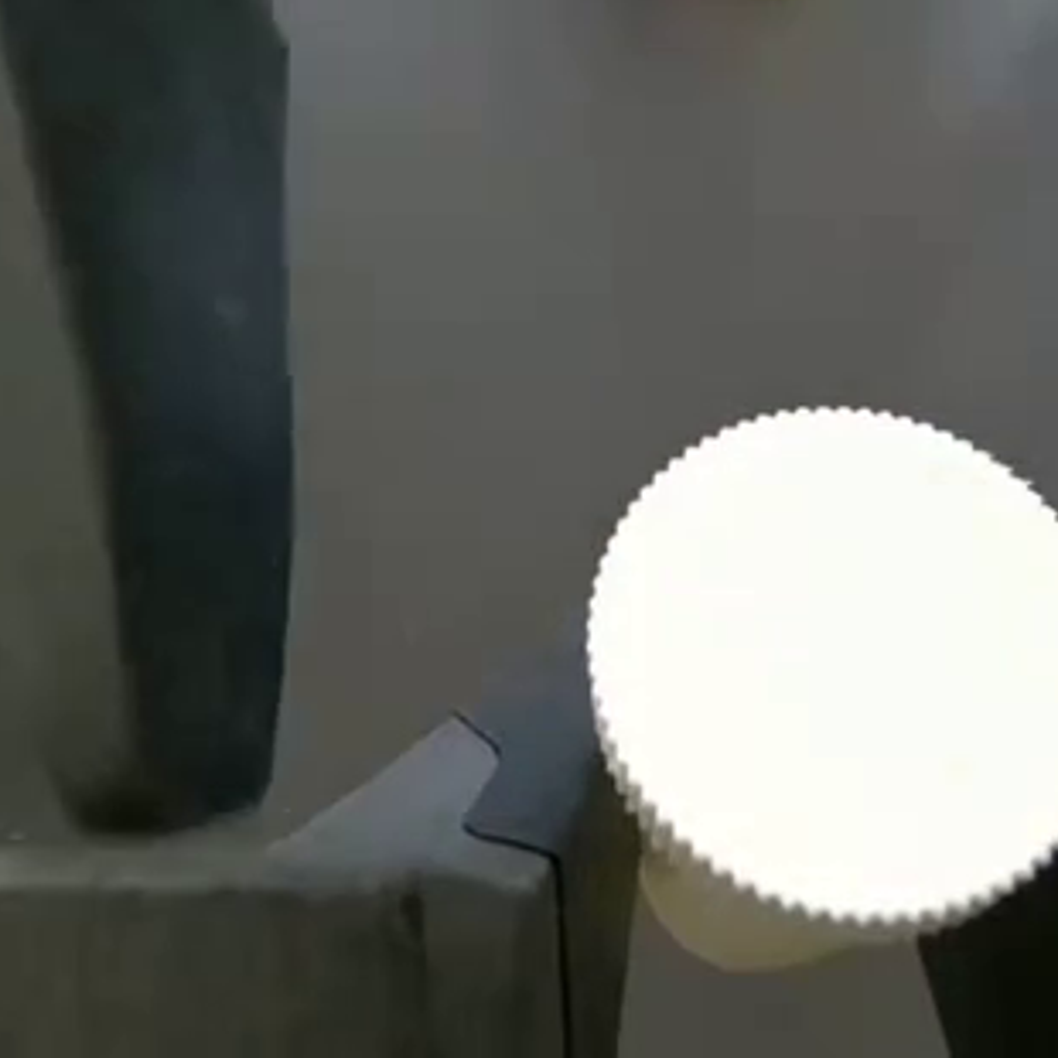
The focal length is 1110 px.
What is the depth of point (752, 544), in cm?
6.0
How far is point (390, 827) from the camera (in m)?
0.062
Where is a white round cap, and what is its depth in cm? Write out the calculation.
Position in the image: (854, 636)
Opposite edges: (801, 409), (906, 935)
Span in pixels = √((906 - 801)² + (935 - 409)²) = 536 px
Physical span ≈ 2.8 cm
Distance = focal length × physical span / span in pixels = 1110 × 2.8 / 536 = 5.8 cm
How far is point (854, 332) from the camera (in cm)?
32.0
